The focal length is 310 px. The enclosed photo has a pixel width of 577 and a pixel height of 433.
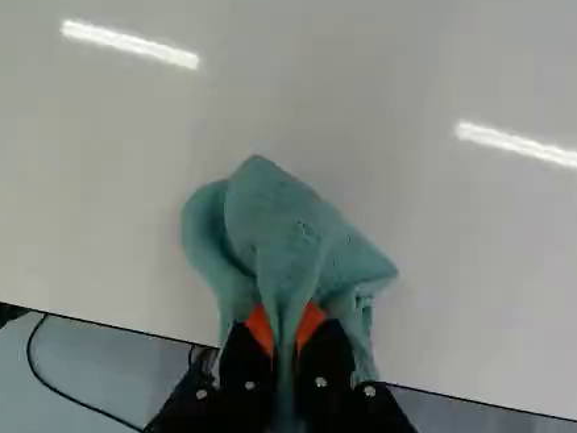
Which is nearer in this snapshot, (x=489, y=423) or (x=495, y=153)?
(x=495, y=153)

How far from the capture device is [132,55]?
0.265 m

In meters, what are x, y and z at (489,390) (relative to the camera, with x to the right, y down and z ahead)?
(0.174, 0.151, 0.258)

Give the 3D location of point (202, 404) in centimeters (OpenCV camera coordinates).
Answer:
(-3.3, 7.1, 11.0)

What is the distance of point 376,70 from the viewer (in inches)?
10.69

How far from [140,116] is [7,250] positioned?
0.510 ft

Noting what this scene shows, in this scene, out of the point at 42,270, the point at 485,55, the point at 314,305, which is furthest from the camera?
the point at 485,55

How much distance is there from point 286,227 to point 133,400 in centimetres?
112.8

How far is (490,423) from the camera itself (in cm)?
98.6

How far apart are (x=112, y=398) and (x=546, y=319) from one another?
1.208 metres

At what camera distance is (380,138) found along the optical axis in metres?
0.268

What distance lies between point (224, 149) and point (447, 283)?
0.707 ft

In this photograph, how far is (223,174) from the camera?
10.28 inches

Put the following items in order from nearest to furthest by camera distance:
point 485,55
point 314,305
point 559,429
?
point 314,305
point 485,55
point 559,429

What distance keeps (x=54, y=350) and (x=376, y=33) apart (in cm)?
126.3

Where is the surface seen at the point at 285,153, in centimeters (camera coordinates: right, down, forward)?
(-0.3, -5.0, 26.4)

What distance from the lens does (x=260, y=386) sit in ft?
0.385

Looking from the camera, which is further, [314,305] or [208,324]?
[208,324]

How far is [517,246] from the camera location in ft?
0.871

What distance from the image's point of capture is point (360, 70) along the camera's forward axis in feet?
0.890

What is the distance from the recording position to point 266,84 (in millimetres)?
268

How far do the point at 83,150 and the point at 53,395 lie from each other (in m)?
1.163
